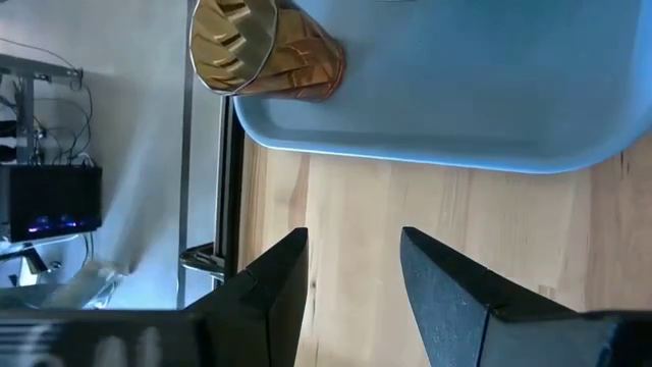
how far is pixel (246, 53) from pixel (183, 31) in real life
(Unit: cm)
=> 183.9cm
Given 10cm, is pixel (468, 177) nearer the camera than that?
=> No
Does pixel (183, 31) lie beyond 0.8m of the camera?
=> Yes
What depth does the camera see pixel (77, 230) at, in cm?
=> 222.6cm
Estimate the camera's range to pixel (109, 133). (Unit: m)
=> 2.206m
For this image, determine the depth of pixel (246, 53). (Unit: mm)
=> 229mm
